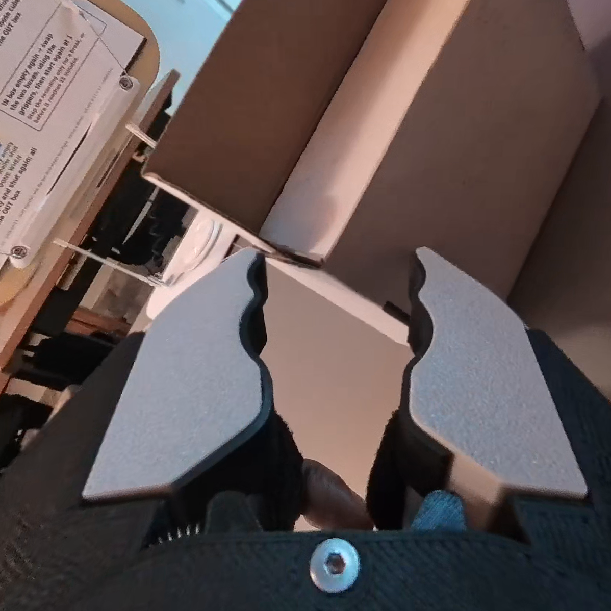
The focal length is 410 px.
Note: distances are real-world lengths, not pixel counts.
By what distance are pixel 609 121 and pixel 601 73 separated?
0.117 feet

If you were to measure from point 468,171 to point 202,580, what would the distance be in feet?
0.49

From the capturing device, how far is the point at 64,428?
7.6 centimetres

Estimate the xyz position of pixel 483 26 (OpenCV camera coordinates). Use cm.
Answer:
(6.4, -10.0, 13.6)

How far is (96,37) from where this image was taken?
411 millimetres

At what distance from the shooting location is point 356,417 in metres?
0.23

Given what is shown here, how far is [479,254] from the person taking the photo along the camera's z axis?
165 mm

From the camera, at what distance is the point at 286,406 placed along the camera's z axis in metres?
0.28

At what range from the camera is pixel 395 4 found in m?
0.16

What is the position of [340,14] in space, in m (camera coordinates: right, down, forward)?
(0.015, -0.119, 0.160)

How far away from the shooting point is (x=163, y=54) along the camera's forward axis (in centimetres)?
421.8

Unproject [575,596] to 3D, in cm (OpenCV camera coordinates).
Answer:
(3.1, 3.3, 4.6)

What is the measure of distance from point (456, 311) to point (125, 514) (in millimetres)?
75

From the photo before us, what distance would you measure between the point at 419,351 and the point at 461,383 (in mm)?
26

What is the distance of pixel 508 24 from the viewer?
5.57 inches

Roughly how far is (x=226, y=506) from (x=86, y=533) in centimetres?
1.9

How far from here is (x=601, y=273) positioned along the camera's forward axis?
15.9cm
